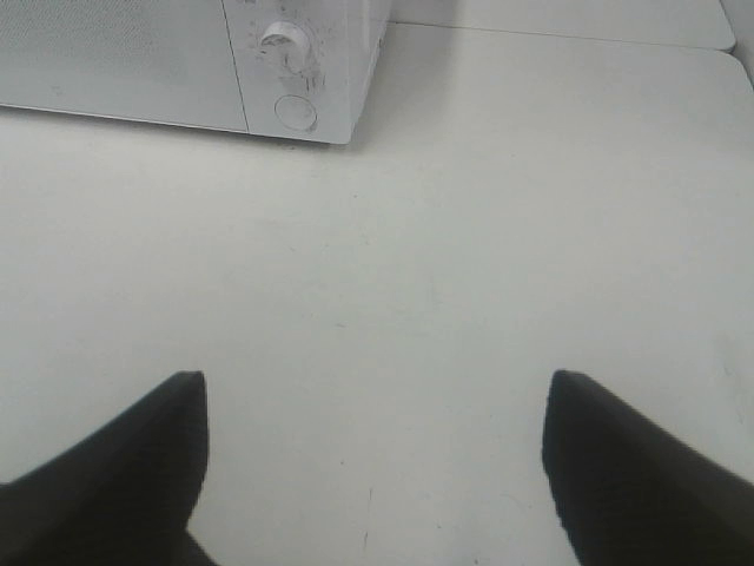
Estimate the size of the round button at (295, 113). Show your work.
True size ~ 3.5 cm
Opposite edges: (276, 113), (316, 113)
Apparent size = 316 - 276 = 40 px
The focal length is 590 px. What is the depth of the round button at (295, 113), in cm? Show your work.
Distance = focal length * true size / apparent size = 590 * 3.5 / 40 = 51.6 cm
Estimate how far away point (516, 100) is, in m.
0.59
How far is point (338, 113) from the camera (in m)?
0.50
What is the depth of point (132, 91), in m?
0.52
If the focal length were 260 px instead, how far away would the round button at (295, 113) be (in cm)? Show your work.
Distance = focal length * true size / apparent size = 260 * 3.5 / 40 = 22.8 cm
